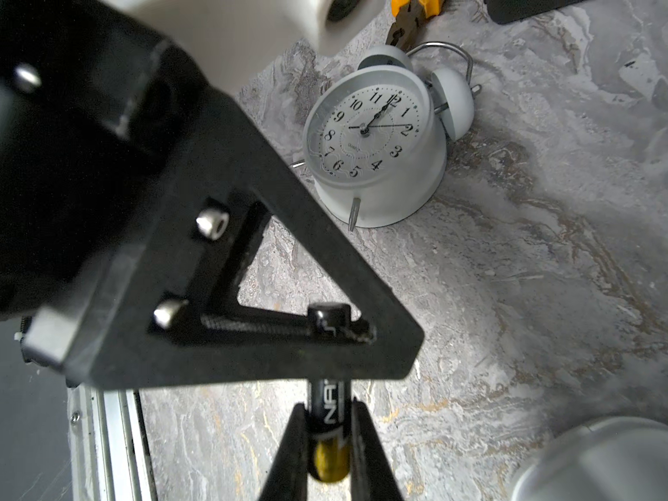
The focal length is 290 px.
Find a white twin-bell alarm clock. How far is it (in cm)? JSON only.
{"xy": [373, 139], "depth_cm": 21.7}
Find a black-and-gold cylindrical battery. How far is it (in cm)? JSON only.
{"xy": [326, 451], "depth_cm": 8.1}
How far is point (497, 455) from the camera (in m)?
0.168
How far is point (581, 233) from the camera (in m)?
0.187
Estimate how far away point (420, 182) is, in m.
0.216
